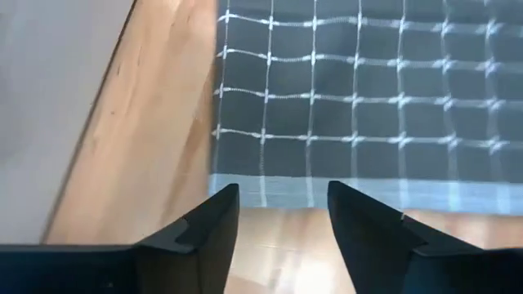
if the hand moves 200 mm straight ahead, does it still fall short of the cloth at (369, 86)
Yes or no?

No.

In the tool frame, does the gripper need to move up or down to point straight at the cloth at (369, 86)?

Up.

